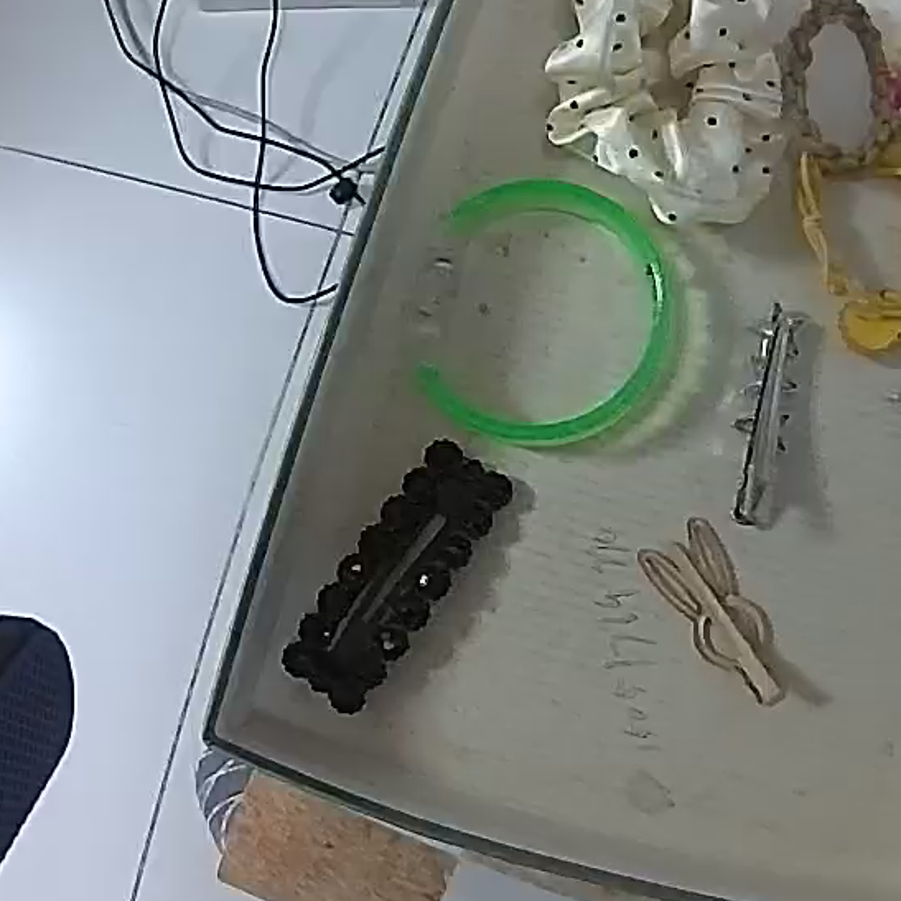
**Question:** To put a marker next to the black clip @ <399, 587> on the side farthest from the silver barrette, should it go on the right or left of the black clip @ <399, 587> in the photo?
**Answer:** left

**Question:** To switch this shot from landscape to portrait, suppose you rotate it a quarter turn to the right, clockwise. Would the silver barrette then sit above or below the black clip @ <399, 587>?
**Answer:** below

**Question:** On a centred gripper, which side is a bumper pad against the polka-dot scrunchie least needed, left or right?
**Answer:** left

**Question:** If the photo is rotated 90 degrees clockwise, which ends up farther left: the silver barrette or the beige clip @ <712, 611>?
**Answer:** the beige clip

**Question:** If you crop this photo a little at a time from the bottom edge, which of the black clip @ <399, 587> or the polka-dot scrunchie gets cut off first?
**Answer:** the black clip

